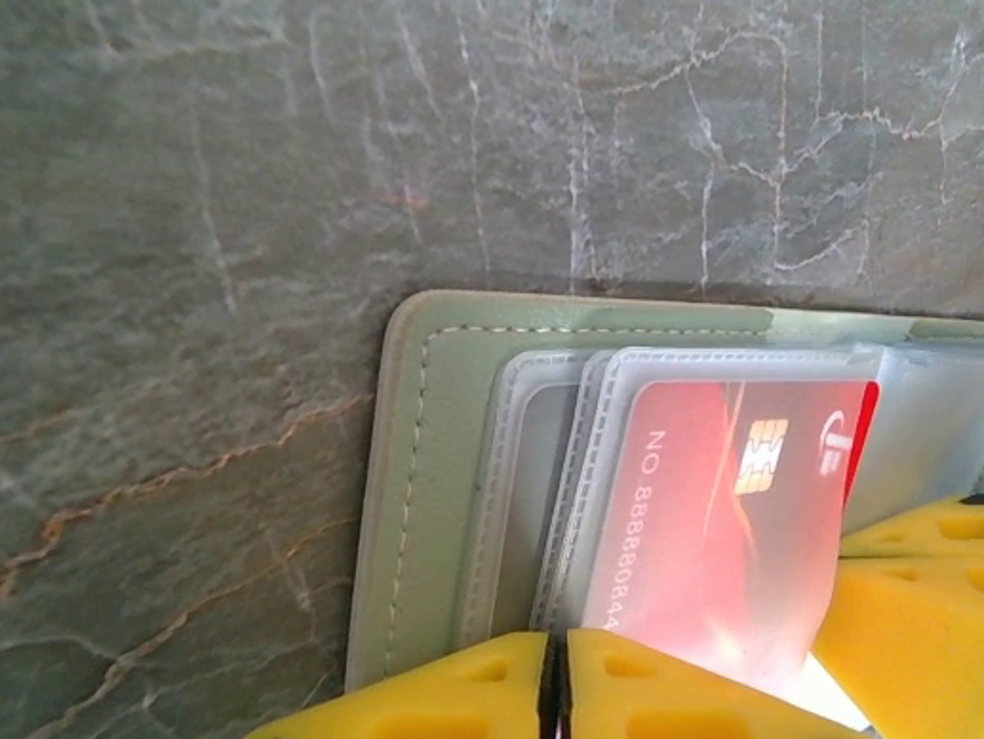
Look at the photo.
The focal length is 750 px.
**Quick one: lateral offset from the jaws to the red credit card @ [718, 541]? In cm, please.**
right by 2.3 cm

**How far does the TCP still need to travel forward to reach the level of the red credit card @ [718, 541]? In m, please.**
0.014 m

